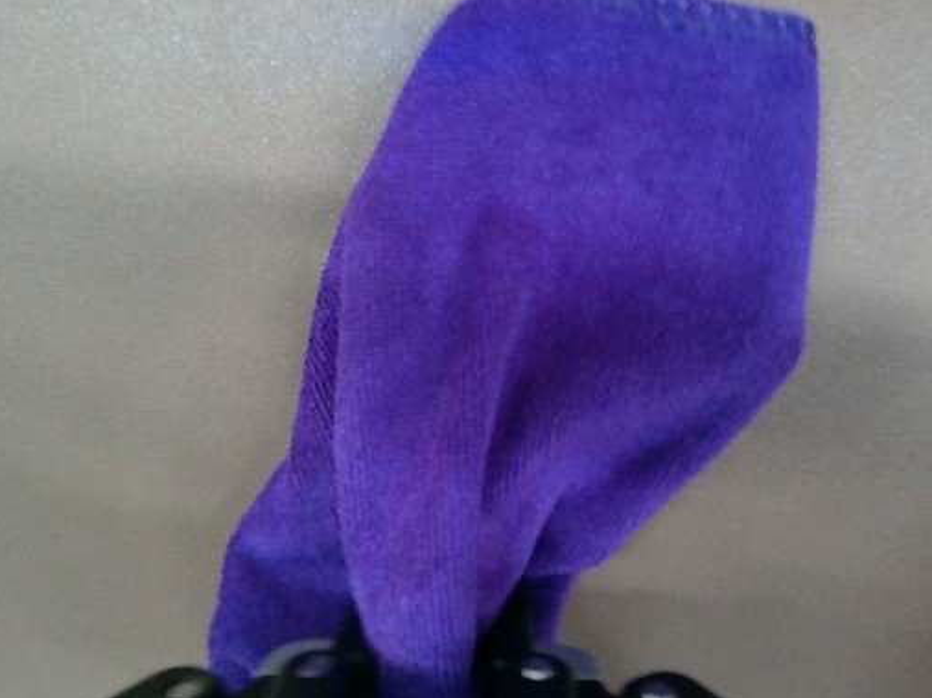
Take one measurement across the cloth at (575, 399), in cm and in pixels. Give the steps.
True size ≈ 8.2 cm
Endpoints: (316, 310), (720, 449)
Size in pixels = sqrt((720 - 316)^2 + (449 - 310)^2) = 427 px
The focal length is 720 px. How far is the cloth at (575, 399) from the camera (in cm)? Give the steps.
Distance from the camera = focal length * true size / size in pixels = 720 * 8.2 / 427 = 13.8 cm
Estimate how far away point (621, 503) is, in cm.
13.9
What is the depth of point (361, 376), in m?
0.123
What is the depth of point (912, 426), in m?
0.147
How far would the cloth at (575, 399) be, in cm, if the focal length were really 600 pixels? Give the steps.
Distance from the camera = focal length * true size / size in pixels = 600 * 8.2 / 427 = 11.5 cm
